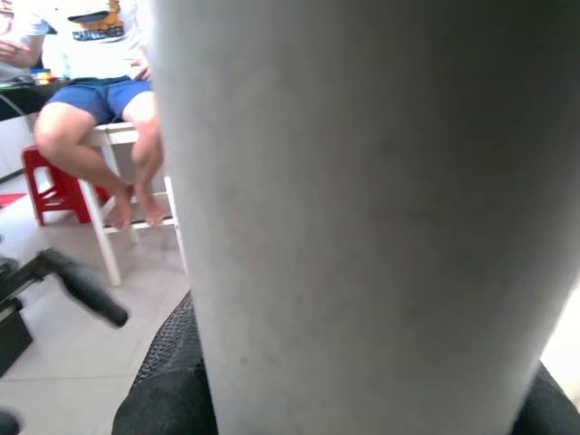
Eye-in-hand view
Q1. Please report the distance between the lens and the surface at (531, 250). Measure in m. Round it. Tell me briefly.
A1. That's 0.05m.

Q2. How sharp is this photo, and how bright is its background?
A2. The photo is blurry, and the background is bright and washed out.

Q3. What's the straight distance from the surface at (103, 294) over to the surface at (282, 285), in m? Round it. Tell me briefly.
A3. Roughly 0.27m in a straight line.

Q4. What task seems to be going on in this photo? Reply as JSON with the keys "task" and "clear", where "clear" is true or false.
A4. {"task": "unknown, a large grey object blocks most of the view", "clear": false}

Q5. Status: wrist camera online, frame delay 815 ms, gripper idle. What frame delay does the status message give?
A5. The status message gives a frame delay of 815 ms.

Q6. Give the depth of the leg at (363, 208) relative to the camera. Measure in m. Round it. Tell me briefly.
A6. Depth: 0.05m.

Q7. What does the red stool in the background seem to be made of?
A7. Probably plastic

